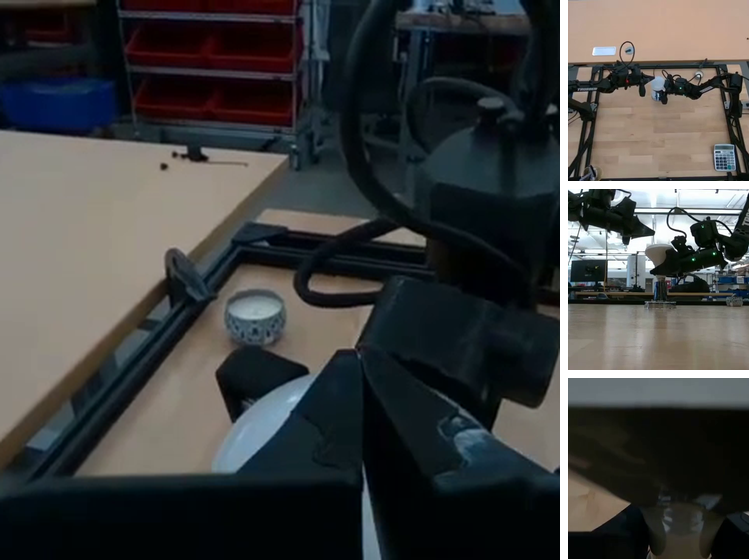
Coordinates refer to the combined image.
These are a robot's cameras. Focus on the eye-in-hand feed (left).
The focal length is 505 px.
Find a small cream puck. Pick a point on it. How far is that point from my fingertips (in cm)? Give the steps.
Where the fingertips would meet: at (361, 372), depth ≈ 11.0 cm
Small cream puck: at (254, 317), depth ≈ 51.7 cm
Ahead = object depth − fingertip depth = 51.7 − 11.0 = 40.7 cm
Right of the fingertips ≈ -7.2 cm
Down from the fingertips ≈ 1.6 cm
Distance = √(ahead² + right² + down²) = √(40.7² + (-7.2)² + 1.6²) = 41.4 cm
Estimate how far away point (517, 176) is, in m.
0.202
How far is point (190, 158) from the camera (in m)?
1.047
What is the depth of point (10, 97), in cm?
276.7
